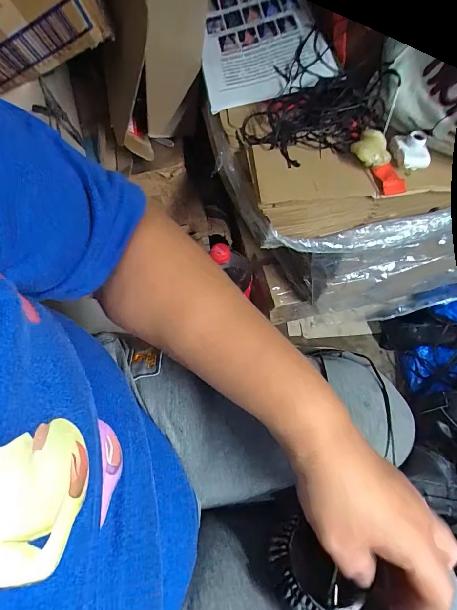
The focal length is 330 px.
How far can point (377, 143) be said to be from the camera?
34.3cm

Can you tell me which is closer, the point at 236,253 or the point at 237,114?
the point at 237,114

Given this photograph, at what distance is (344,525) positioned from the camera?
0.185 m

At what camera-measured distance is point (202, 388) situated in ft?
0.944

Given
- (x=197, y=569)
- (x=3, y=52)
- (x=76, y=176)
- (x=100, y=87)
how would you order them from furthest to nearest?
(x=100, y=87) > (x=3, y=52) > (x=197, y=569) > (x=76, y=176)

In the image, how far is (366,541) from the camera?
7.25 inches

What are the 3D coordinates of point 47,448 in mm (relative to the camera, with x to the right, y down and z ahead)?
(-68, 54, 123)

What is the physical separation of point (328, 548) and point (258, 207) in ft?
0.991

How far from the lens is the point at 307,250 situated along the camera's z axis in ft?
1.216

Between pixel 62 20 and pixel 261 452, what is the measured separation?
0.467 meters

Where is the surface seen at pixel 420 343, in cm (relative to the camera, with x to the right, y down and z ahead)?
(40.6, 8.2, 69.3)

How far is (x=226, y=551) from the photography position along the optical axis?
26.8 centimetres

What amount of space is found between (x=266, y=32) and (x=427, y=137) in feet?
0.818

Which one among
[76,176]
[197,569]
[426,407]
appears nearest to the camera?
[76,176]

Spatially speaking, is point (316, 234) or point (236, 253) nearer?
point (316, 234)

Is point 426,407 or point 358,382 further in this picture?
point 426,407

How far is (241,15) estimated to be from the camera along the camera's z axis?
0.455 m

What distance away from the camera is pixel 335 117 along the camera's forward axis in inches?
14.43

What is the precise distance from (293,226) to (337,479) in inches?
10.37

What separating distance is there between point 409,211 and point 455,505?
11.78 inches

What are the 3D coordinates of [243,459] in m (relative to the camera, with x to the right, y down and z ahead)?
(0.013, 0.129, 0.273)

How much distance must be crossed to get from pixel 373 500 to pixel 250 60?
0.472 metres

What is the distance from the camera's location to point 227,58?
0.414 meters
